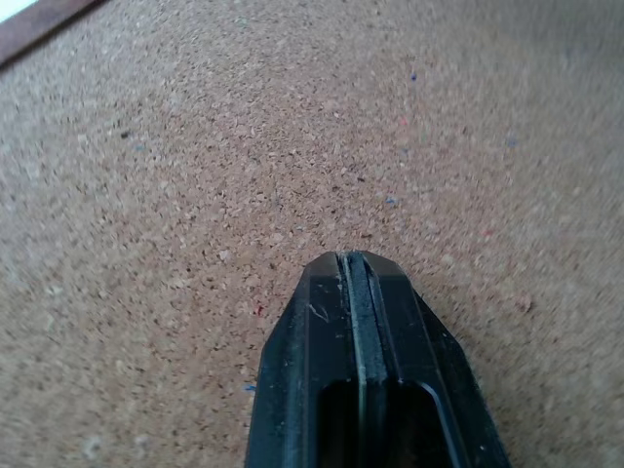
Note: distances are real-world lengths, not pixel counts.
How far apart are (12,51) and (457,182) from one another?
0.164 metres

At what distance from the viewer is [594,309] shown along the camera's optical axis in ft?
0.346

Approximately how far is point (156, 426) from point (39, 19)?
0.516 ft

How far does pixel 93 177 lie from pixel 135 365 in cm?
6.0

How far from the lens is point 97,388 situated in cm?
8.8

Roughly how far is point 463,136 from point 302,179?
0.061 m

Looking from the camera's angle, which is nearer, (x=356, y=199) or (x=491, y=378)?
(x=491, y=378)

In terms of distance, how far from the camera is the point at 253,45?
0.150 metres

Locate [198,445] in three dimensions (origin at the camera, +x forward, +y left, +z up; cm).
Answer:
(8.3, 2.5, -4.6)

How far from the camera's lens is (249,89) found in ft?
0.455

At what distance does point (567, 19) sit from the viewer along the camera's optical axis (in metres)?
0.173

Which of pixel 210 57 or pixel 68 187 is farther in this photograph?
pixel 210 57

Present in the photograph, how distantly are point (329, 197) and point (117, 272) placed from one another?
0.063 m

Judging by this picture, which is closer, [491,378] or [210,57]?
[491,378]

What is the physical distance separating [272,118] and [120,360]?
88mm

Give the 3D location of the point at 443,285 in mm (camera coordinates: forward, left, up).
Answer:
(106, -37, -14)

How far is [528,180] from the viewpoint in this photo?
127 millimetres

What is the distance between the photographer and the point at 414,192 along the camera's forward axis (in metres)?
0.121

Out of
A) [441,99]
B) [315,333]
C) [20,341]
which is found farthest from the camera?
[441,99]

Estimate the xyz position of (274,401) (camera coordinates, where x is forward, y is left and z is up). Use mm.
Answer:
(61, 6, -26)

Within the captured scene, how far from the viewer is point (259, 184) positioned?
119mm

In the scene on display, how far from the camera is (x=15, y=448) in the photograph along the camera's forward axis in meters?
0.081

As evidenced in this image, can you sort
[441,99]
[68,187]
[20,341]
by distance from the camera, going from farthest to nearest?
[441,99] > [68,187] > [20,341]
